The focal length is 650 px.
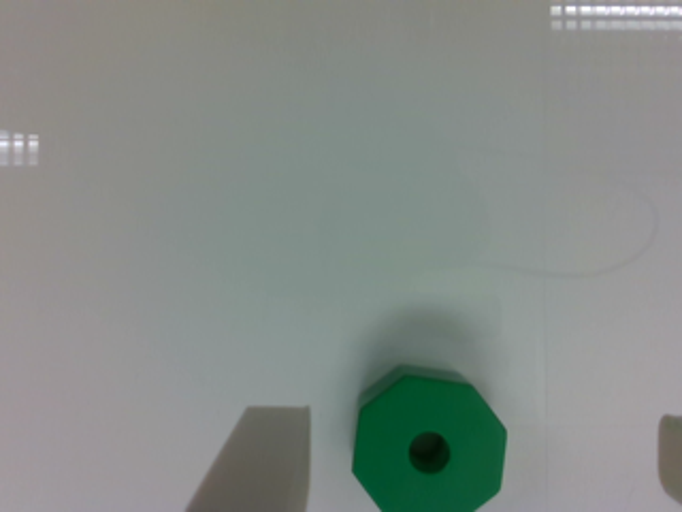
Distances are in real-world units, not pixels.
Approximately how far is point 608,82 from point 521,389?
0.137m

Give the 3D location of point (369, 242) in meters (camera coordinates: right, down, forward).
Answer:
(0.012, -0.006, 0.283)

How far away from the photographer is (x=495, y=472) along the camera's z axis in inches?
9.98

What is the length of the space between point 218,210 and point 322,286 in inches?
2.21

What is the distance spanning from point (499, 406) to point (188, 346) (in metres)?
0.136

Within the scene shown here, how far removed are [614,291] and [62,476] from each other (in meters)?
0.250

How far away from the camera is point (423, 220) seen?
28.3 cm

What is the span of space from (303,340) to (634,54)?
0.188m

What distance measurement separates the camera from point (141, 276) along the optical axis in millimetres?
283

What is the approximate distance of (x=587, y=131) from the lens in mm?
284

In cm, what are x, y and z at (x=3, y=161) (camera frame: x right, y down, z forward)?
(-14.6, -4.0, 28.3)

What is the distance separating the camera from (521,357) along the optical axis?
28.3 centimetres

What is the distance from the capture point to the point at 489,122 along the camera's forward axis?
0.284 m

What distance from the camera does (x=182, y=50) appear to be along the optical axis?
284 mm

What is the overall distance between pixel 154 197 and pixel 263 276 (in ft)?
0.190

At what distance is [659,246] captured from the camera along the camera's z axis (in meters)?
0.283

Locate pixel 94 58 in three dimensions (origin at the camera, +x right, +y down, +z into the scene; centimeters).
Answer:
(-10.7, -8.4, 28.4)

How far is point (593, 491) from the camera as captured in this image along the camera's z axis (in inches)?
11.10
